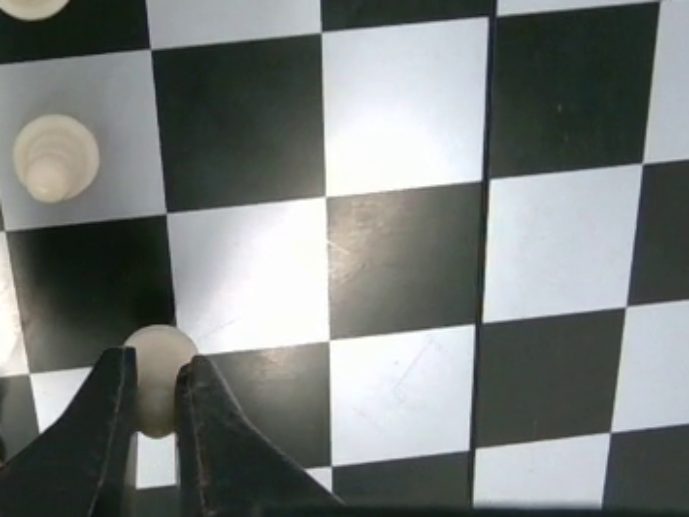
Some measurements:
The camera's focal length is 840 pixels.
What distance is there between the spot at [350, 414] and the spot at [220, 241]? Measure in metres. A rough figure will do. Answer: It's about 0.05 m.
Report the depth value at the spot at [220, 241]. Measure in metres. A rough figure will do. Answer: 0.17 m, roughly.
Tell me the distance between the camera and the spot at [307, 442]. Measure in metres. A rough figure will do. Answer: Depth: 0.19 m.
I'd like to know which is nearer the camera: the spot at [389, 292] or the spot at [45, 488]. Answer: The spot at [45, 488] is closer.
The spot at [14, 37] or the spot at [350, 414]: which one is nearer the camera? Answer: The spot at [14, 37] is nearer.
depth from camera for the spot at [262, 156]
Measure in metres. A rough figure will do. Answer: 0.16 m.
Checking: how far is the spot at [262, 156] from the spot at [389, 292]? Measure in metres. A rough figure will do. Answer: It's about 0.04 m.
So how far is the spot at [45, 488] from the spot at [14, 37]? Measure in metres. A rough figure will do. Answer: Roughly 0.09 m in a straight line.
